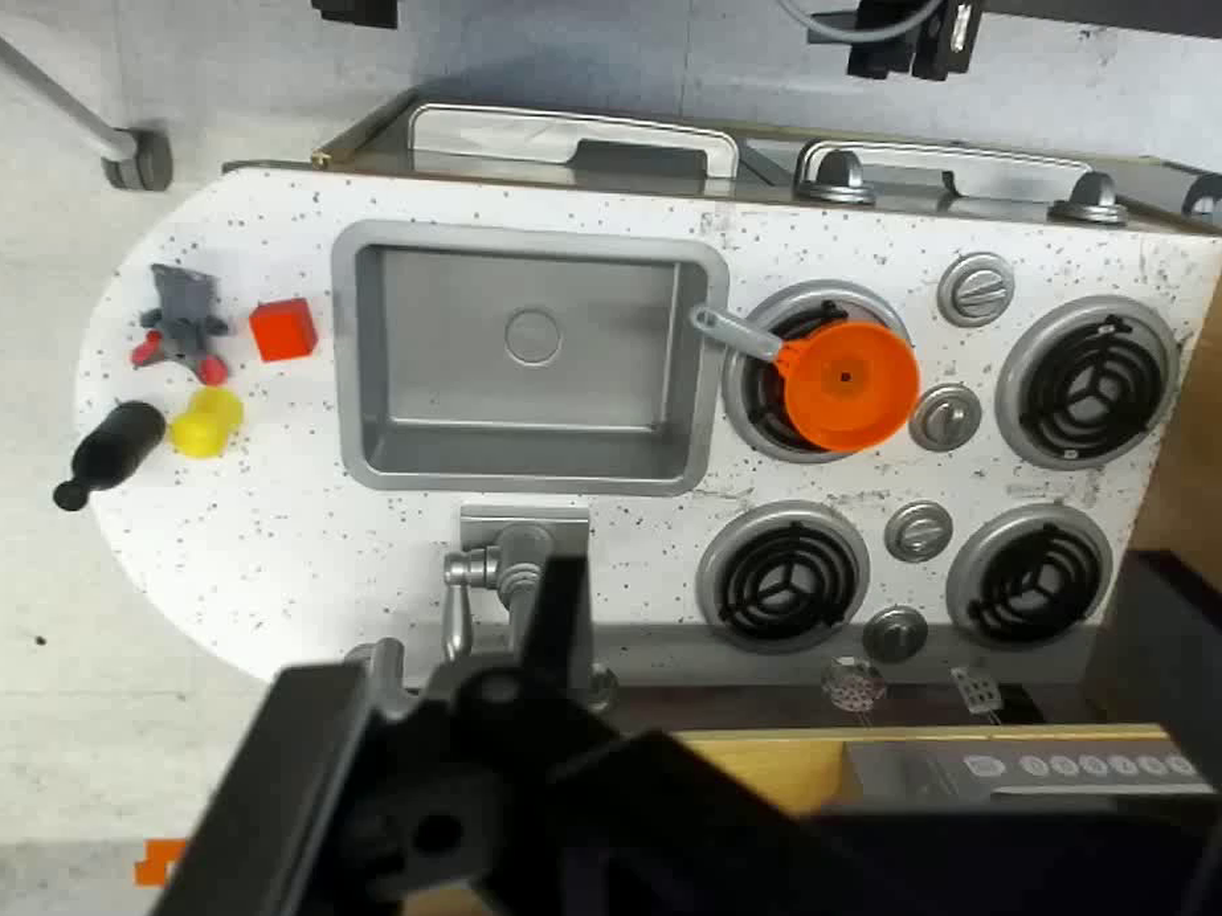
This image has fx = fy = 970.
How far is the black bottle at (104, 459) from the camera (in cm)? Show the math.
Actual size: about 8.6 cm
Opposite edges: (58, 505), (155, 409)
Apparent size = sqrt((155 - 58)^2 + (505 - 409)^2) = 136 px
Distance from the camera = focal length * actual size / apparent size = 970 * 8.6 / 136 = 61.3 cm
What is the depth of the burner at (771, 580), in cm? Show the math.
Actual size: about 13.0 cm
Opposite edges: (700, 605), (863, 550)
Apparent size = sqrt((863 - 700)^2 + (605 - 550)^2) = 172 px
Distance from the camera = focal length * actual size / apparent size = 970 * 13.0 / 172 = 73.3 cm
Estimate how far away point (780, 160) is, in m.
0.748
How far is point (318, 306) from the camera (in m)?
0.606
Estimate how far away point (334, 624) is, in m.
0.716
